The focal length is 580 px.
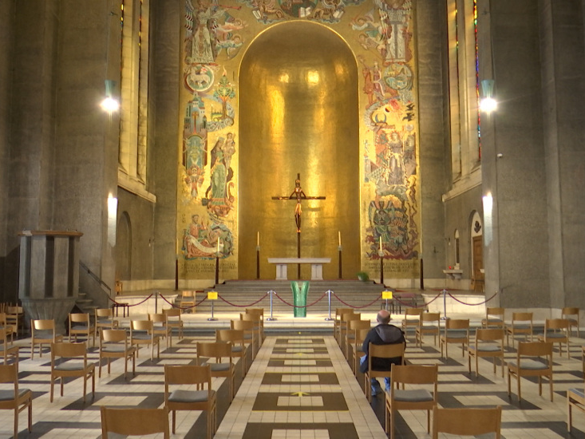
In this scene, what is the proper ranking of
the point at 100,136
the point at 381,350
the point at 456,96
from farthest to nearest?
the point at 456,96
the point at 100,136
the point at 381,350

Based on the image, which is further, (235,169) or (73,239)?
(235,169)

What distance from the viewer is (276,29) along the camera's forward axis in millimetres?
25051

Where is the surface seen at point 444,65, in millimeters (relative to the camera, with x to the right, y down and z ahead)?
(6328, -6411, 23938)

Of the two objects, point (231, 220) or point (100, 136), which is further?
point (231, 220)

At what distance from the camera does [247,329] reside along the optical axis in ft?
32.1

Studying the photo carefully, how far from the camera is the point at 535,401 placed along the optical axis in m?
6.96

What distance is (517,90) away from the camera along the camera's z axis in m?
16.1

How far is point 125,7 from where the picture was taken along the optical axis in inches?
843

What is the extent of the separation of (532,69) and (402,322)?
8.42 m

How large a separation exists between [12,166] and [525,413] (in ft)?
44.9

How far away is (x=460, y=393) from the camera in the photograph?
7.32 meters

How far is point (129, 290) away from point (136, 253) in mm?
1437

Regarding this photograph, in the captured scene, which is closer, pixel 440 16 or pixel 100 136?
pixel 100 136

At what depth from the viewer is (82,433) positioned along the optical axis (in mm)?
5611

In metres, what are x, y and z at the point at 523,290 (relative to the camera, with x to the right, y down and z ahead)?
(6.28, 1.94, 15.64)

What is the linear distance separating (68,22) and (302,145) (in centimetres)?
1295

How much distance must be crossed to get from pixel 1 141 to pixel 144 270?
9.33 m

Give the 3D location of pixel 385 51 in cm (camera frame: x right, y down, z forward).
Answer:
(394, -716, 2457)

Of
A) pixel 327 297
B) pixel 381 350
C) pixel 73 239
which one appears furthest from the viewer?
pixel 327 297

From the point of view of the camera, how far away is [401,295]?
1844 centimetres

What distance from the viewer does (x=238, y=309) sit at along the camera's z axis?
59.4ft

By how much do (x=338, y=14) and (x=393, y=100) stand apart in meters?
4.39
